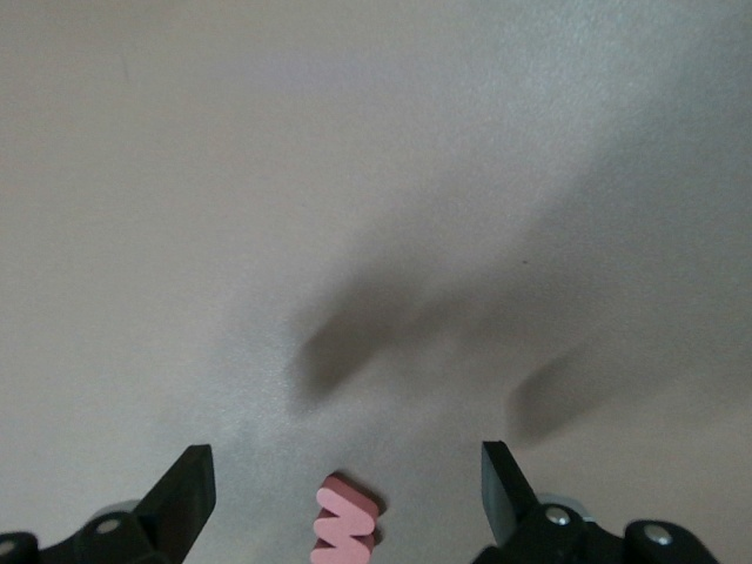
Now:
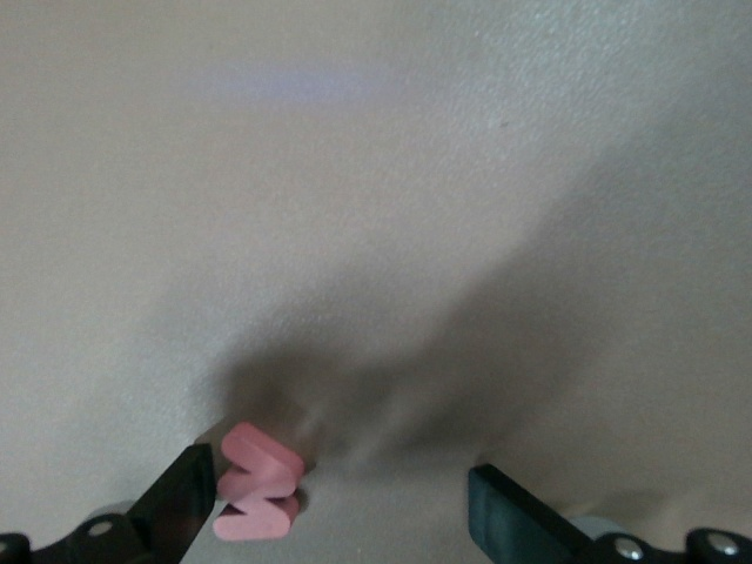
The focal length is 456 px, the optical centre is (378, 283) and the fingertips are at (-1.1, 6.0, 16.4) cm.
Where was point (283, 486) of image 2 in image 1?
[364, 527]
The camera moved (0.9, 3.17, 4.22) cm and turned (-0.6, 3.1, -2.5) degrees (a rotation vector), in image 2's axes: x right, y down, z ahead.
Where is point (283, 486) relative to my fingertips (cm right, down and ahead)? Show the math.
Same point in image 1: (364, 527)
Lens distortion: small
With the camera's turn undone = (364, 527) rotated by (0.6, -3.1, 2.5) degrees = (329, 520)
Shift in x = 329 − 283 = 46 px
Pixels from centre = 329 − 378 = -49 px
Depth = (focal length × move right − pixels from centre × move ahead) ÷ shift = (456 × 0.9 − (-49) × 4.22) ÷ 46 = (410.4 − (-206.78)) ÷ 46 = 617.18 ÷ 46 = 13.4 cm
Right of the camera = (x − centre x) × depth ÷ focal length = (283 − 378) × 13.4 ÷ 456 = -2.8 cm
Down from the camera = (y − centre y) × depth ÷ focal length = (486 − 283) × 13.4 ÷ 456 = 6.0 cm
Offset = (right, down, depth) − fingertips = (-2.8, 6.0, 13.4) − (-1.1, 6.0, 16.4) = (-1.7, 0.0, -3.0) cm
If I closed now, would that point be between the fingertips? maybe
